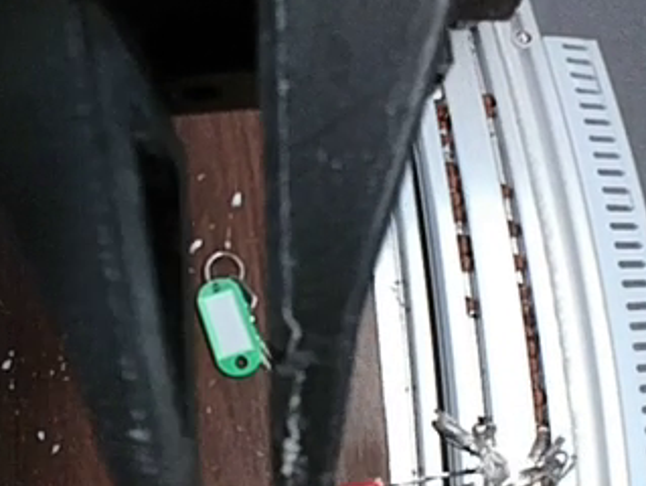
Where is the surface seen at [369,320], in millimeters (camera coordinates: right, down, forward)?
(23, 38, 330)

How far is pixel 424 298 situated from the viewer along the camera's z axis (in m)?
0.336

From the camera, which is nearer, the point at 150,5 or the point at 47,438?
the point at 150,5

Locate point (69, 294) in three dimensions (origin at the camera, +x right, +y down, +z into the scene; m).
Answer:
(-0.027, 0.005, 0.070)

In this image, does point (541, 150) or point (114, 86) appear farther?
point (541, 150)

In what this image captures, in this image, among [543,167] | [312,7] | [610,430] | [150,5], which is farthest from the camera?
[543,167]

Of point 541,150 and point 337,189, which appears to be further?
point 541,150

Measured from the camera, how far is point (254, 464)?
0.299 metres

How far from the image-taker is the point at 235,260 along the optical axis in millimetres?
333

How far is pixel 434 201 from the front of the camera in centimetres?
35.6

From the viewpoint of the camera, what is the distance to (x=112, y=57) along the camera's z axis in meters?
0.077

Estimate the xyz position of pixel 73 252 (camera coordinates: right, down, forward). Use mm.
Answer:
(-26, 1, 69)

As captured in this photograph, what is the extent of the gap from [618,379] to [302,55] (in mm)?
313

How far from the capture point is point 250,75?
0.366ft

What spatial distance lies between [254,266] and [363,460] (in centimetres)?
10.8

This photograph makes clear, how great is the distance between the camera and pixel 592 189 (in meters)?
0.364

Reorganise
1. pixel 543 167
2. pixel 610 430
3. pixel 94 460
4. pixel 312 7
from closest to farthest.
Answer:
pixel 312 7
pixel 94 460
pixel 610 430
pixel 543 167

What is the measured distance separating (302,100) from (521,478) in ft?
0.927

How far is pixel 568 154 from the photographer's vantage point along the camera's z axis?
0.371 m

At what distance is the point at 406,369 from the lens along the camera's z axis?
0.322 m

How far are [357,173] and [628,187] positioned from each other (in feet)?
1.130

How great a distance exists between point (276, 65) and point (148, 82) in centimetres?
4.2

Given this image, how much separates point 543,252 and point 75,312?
1.030ft
